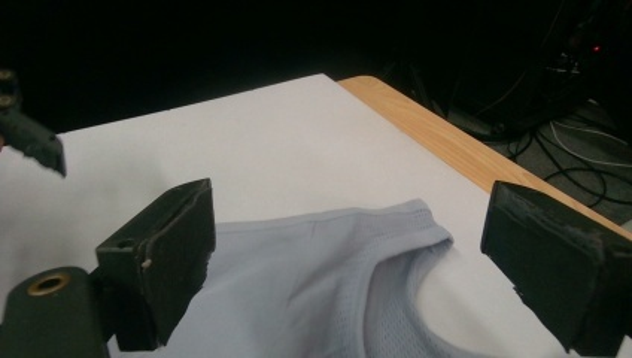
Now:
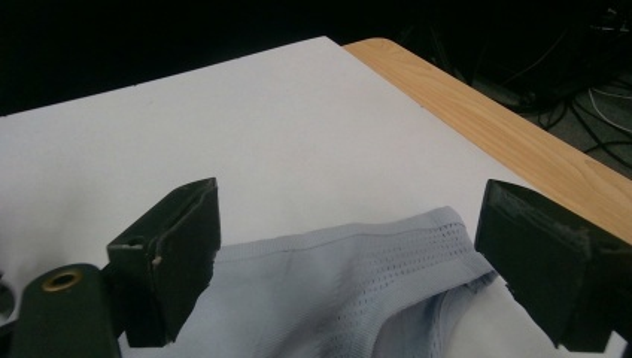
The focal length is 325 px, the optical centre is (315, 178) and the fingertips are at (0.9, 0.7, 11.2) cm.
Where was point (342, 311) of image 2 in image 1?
[348, 260]
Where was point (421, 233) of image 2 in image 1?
[400, 215]
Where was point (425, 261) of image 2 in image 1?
[402, 231]
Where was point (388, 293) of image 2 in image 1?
[378, 249]
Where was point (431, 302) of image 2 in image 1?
[409, 261]
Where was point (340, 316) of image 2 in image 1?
[347, 263]
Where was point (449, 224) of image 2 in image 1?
[420, 210]
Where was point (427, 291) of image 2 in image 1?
[404, 248]
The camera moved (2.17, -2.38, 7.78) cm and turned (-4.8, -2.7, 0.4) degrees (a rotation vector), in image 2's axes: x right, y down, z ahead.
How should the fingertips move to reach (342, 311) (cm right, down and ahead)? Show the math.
In image 1: (348, 260)
Lens distortion: small
Without the rotation = (348, 260) rotated by (4.8, 2.7, -0.4) degrees = (363, 232)
Parallax in y = 232 - 311 = -79 px
Pixels from centre = 232 - 178 = 54 px
Depth = (focal length * move down - pixels from centre * move ahead) / parallax = (325 * (-2.38) - 54 * 7.78) / (-79) = (-773.5 - 420.12) / (-79) = -1193.62 / (-79) = 15.1 cm
Right of the camera = (x - centre x) * depth / focal length = (342 - 315) * 15.1 / 325 = 1.3 cm
Down from the camera = (y - centre y) * depth / focal length = (311 - 178) * 15.1 / 325 = 6.2 cm
From the fingertips = (right, down, depth) - fingertips = (1.3, 6.2, 15.1) - (0.9, 0.7, 11.2) = (0.4, 5.5, 3.9) cm
Between the fingers? no
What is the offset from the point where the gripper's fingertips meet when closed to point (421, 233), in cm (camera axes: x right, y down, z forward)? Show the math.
In image 1: (400, 215)
Lens distortion: small
Without the rotation = (400, 215) rotated by (4.8, 2.7, -0.4) degrees = (416, 187)
Parallax in y = 187 - 233 = -46 px
Pixels from centre = 187 - 178 = 9 px
Depth = (focal length * move down - pixels from centre * move ahead) / parallax = (325 * (-2.38) - 9 * 7.78) / (-46) = (-773.5 - 70.02) / (-46) = -843.52 / (-46) = 18.3 cm
Right of the camera = (x - centre x) * depth / focal length = (421 - 315) * 18.3 / 325 = 6.0 cm
Down from the camera = (y - centre y) * depth / focal length = (233 - 178) * 18.3 / 325 = 3.1 cm
From the fingertips = (right, down, depth) - fingertips = (6.0, 3.1, 18.3) - (0.9, 0.7, 11.2) = (5.1, 2.4, 7.1) cm
Between the fingers? no
